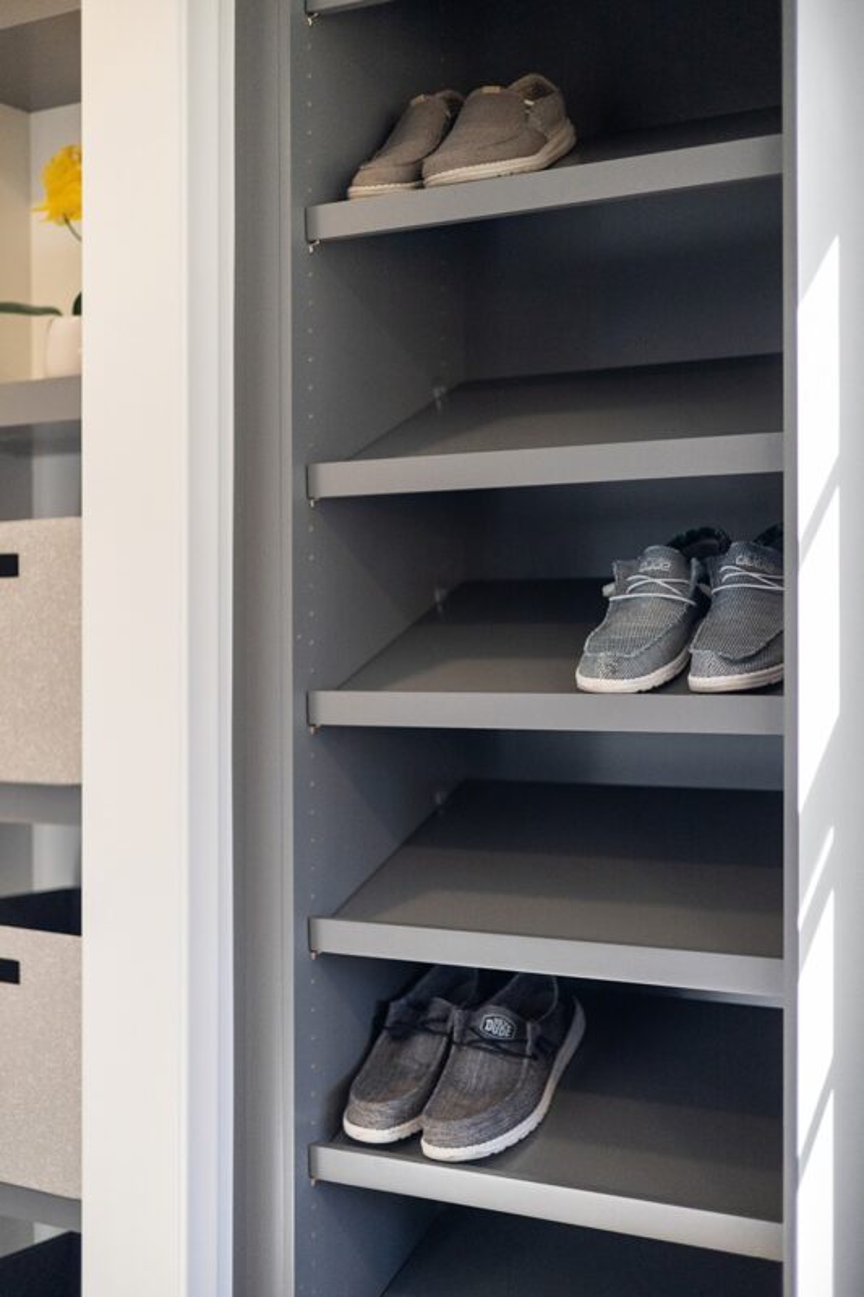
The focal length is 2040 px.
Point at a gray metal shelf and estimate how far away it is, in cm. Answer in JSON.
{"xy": [522, 675], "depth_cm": 211.9}
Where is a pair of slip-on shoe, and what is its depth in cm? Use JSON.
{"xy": [466, 1065], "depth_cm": 213.6}
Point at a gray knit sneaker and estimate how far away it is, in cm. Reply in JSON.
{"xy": [503, 1070], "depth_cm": 213.5}
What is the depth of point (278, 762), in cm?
206.4
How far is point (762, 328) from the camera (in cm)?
234.7
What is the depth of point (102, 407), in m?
2.078
